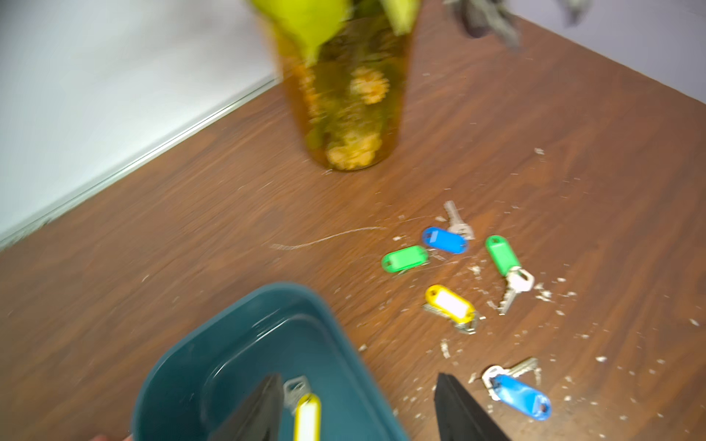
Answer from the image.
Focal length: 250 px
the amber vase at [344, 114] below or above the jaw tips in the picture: above
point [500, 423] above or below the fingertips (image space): below
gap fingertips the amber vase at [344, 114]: 24.5 centimetres
